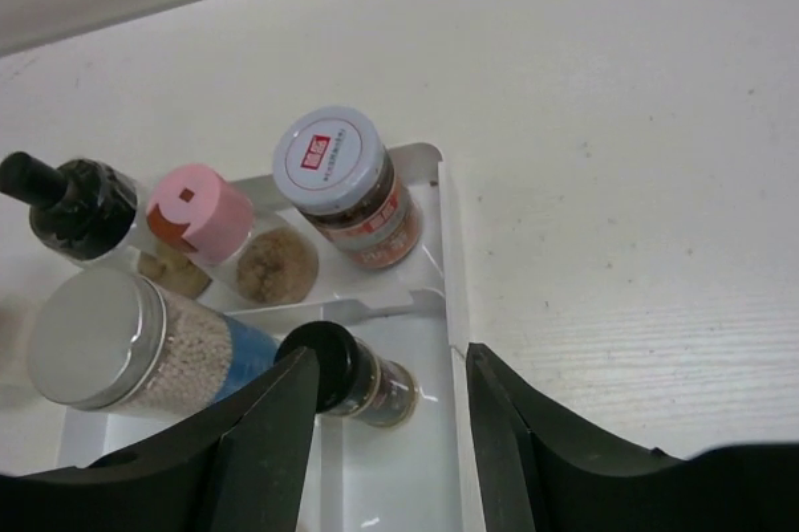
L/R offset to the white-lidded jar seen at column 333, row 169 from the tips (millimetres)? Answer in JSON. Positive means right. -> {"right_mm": -33}
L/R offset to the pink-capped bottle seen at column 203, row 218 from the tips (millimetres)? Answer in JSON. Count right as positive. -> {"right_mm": -100}
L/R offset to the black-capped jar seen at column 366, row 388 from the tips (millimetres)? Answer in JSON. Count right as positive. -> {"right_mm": -14}
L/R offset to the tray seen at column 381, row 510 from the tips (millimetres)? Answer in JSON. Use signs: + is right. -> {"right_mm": -10}
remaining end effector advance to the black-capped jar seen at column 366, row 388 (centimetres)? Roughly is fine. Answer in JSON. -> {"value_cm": 4}
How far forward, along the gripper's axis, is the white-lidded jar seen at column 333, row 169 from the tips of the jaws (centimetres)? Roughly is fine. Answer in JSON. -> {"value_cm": 14}
